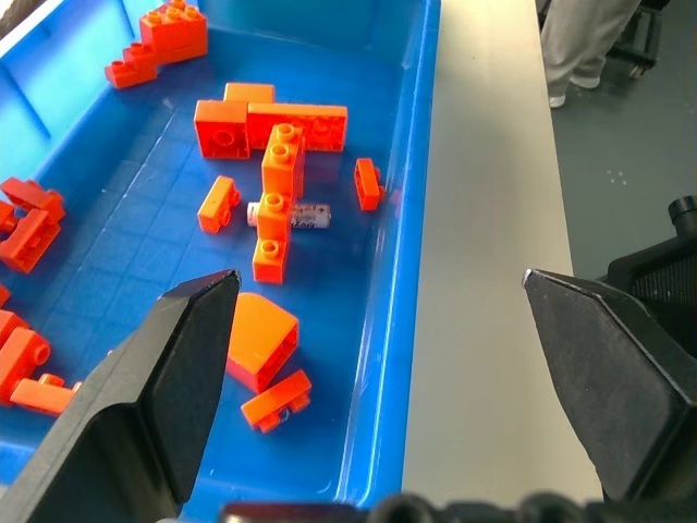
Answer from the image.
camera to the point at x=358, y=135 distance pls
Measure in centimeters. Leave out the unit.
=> 28.2
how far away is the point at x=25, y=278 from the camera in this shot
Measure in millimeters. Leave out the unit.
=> 203
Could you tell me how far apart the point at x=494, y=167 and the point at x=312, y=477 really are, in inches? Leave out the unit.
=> 8.9
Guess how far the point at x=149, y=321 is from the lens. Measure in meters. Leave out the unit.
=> 0.072
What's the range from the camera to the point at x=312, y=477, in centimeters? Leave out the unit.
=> 17.2
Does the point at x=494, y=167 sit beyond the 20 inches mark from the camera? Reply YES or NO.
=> NO.
